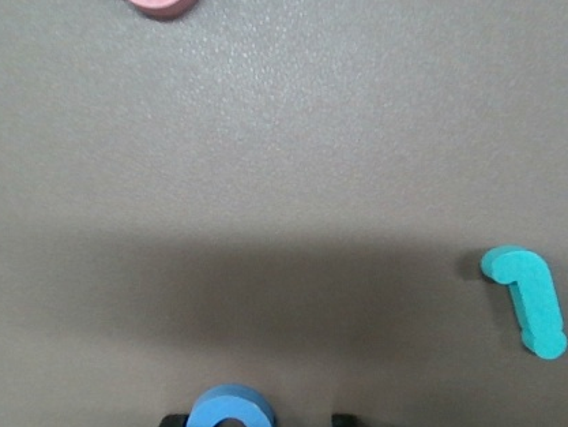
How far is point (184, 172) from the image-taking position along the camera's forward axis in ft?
0.472

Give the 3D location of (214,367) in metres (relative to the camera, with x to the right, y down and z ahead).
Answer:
(-0.020, 0.044, 0.149)

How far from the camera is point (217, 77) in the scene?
0.142 m

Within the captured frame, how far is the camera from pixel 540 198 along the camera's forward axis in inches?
5.61

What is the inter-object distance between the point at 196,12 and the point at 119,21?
0.067 feet

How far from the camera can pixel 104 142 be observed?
0.144 meters

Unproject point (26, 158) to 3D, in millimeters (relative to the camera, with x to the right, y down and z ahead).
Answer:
(-70, -15, 144)

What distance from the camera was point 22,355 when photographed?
0.489 feet

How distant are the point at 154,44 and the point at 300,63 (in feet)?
0.127

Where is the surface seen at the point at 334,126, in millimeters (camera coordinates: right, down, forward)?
(13, -23, 142)

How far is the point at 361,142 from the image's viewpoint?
0.142 metres

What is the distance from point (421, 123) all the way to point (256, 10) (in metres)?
0.052

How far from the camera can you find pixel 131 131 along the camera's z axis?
0.143 meters

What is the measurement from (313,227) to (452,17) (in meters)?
0.066

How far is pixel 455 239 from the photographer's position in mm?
144

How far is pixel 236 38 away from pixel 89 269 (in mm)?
74

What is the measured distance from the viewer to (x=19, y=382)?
0.491ft

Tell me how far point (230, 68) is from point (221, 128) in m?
0.016
